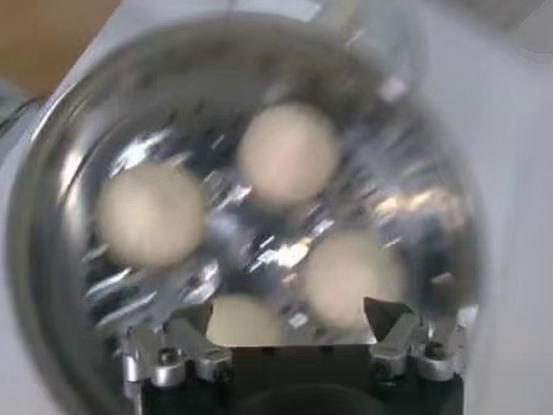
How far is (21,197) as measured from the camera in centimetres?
23.1

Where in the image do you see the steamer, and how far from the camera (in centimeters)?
[28,236], 22.9 centimeters

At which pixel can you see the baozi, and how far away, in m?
(288,153), 0.312 m

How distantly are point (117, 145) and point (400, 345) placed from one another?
0.820 feet

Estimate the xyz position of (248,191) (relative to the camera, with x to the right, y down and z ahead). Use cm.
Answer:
(-2.3, -1.3, 33.4)

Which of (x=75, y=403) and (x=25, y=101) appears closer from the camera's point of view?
(x=75, y=403)

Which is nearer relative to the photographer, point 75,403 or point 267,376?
point 267,376

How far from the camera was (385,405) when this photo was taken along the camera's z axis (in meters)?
0.13

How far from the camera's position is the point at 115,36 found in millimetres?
509

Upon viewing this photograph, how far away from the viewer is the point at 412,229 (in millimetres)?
325

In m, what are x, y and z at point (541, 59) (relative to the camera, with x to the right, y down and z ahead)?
(0.448, -0.250, 0.694)

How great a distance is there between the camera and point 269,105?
13.71 inches

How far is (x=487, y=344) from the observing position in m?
0.51

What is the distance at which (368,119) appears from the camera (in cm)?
34.2

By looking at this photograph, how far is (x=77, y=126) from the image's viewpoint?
0.884 feet

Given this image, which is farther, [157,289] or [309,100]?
[309,100]

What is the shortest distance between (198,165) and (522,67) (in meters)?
0.61

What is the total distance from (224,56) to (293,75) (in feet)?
0.19

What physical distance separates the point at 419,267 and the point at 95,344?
23.9 centimetres
